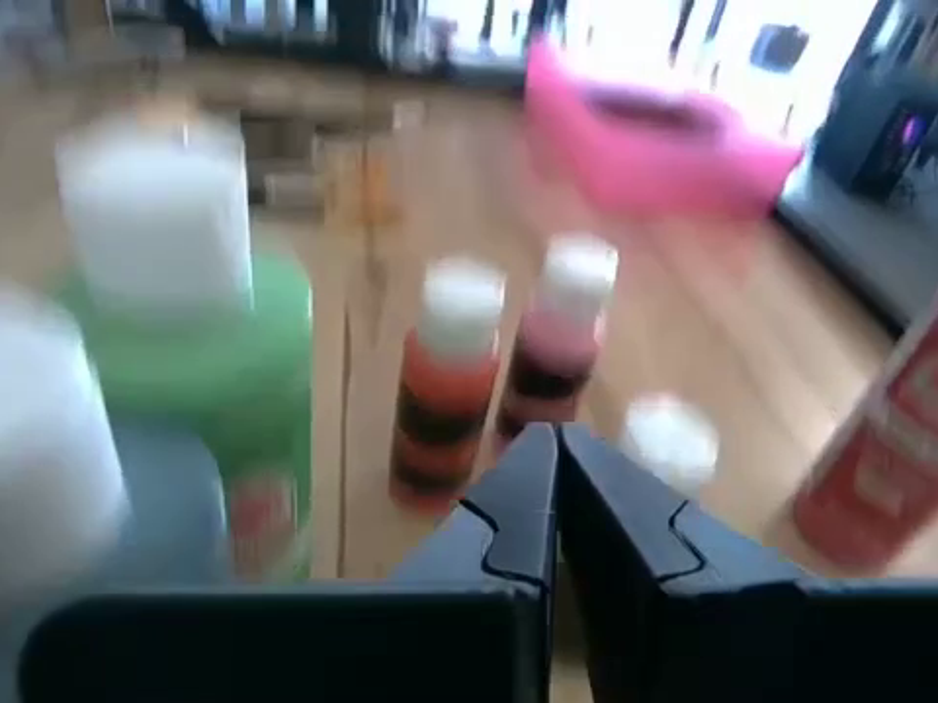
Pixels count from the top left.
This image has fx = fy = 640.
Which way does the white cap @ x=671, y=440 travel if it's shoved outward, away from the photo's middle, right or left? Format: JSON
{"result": "right"}

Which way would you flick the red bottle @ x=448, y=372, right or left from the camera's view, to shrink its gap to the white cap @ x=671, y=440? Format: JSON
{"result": "right"}

